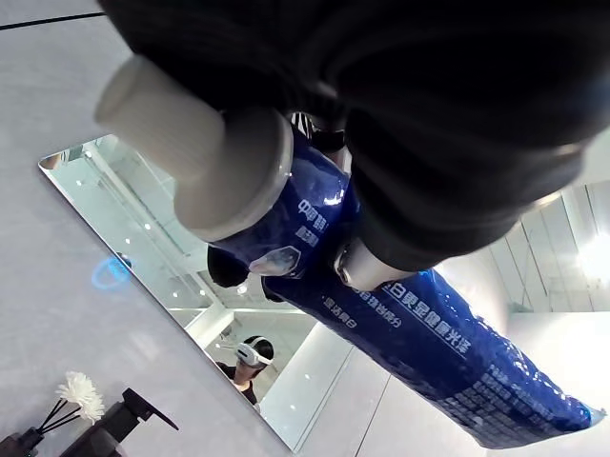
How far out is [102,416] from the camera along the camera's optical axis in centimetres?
36.9

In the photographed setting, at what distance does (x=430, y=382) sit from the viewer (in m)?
0.117

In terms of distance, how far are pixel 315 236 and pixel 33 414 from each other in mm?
509

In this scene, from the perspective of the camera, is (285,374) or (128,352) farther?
(285,374)

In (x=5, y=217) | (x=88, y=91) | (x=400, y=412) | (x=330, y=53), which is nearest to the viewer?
(x=330, y=53)

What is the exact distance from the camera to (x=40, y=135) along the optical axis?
421mm

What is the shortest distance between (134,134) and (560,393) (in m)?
0.180

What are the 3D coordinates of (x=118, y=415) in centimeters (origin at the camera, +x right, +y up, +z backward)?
(-25.2, -22.9, -37.4)

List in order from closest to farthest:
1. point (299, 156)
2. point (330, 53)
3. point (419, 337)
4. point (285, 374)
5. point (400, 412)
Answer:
point (330, 53) < point (299, 156) < point (419, 337) < point (285, 374) < point (400, 412)

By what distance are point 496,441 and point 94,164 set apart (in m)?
0.585

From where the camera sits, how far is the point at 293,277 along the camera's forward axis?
0.099 meters

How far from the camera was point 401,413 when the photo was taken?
897 millimetres

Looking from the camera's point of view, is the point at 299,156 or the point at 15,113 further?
the point at 15,113

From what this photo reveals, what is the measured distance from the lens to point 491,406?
0.118 metres

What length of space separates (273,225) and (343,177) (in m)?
0.027

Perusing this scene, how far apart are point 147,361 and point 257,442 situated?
283 millimetres

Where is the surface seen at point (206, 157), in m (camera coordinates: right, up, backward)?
(-0.027, 0.021, -0.074)

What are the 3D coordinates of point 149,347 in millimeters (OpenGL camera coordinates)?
(-270, -179, -476)

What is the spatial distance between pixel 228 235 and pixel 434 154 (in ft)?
0.178

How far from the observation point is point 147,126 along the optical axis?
0.213 ft

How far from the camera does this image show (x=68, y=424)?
1.245 ft

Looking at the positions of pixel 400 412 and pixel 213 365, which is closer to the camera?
pixel 213 365

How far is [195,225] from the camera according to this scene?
77 millimetres
